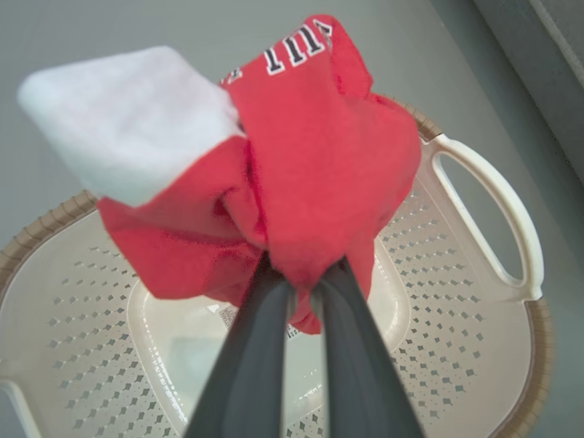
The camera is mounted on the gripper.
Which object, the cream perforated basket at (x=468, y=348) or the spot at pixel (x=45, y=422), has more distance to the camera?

cream perforated basket at (x=468, y=348)

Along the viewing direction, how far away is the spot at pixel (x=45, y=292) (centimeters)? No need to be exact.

19

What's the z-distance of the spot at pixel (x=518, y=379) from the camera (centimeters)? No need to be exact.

20

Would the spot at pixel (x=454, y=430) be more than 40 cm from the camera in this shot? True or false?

False

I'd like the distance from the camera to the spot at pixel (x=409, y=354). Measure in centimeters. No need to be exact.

29

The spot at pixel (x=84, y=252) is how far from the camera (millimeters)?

203

